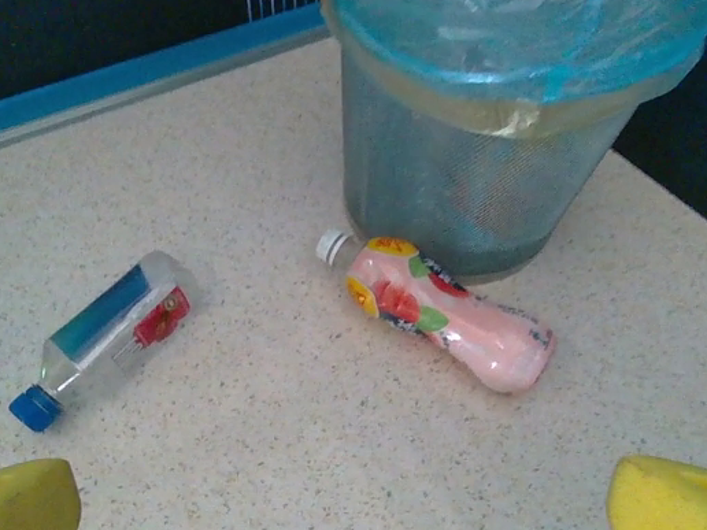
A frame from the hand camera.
Pulling a string tight with the pink bottle at [448, 314] as the anchor and the blue-capped bottle at [106, 337] as the far end, which way does it stretch in the image, left or right? Left
When the blue-capped bottle at [106, 337] is pulled away from the pink bottle at [448, 314], which side of the blue-capped bottle at [106, 337] goes last, right or left? Right
Is there more horizontal room between the bin at [496, 132] and the right edge of the photo than between it and the left edge? No
